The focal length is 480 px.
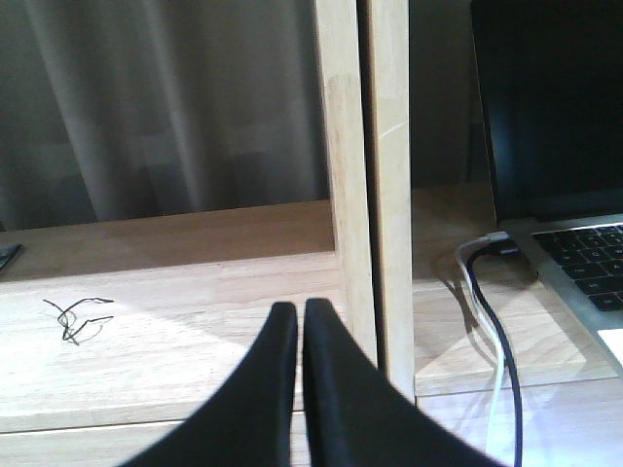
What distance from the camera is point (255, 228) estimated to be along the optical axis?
0.547 meters

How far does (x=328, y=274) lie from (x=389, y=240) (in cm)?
17.1

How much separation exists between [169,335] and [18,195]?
1.418 feet

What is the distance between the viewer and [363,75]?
249 millimetres

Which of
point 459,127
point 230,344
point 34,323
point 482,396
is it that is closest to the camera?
point 482,396

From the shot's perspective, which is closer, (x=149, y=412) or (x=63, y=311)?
(x=149, y=412)

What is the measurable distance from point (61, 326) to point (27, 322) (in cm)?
3.8

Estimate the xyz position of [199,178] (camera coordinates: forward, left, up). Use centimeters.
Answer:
(66.9, 13.8, 5.0)

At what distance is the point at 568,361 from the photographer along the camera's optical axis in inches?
12.59

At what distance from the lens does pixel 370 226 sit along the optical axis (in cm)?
29.0

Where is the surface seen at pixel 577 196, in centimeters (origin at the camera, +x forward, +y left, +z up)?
(46.3, -26.5, 1.8)

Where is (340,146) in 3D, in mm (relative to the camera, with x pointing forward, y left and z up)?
(248, -21, 35)

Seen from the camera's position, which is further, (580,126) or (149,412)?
(580,126)

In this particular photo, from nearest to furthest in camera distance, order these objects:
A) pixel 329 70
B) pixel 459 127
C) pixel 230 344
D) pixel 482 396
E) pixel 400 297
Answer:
pixel 329 70
pixel 400 297
pixel 482 396
pixel 230 344
pixel 459 127

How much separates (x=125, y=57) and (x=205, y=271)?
0.309 m

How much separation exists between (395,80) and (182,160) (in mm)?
467

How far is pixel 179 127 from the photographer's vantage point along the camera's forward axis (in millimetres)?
637

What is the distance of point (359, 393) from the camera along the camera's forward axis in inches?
3.03

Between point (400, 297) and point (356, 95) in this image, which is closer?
point (356, 95)

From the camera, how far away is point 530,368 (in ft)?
1.053

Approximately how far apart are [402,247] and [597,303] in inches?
6.79

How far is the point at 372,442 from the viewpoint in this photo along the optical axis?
0.063m

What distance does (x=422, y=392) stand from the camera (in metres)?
0.328
